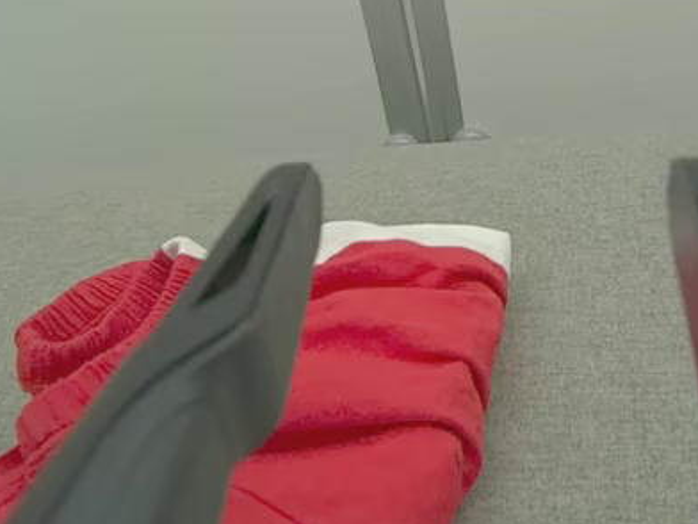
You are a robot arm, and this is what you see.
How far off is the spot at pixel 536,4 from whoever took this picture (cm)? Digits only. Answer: 74.8
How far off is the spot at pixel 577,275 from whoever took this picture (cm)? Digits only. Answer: 37.2
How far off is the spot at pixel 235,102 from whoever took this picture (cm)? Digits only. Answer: 88.4
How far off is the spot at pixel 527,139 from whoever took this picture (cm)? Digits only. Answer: 51.3
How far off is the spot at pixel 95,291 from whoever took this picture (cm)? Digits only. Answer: 34.4
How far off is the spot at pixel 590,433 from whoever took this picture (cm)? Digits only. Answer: 30.0
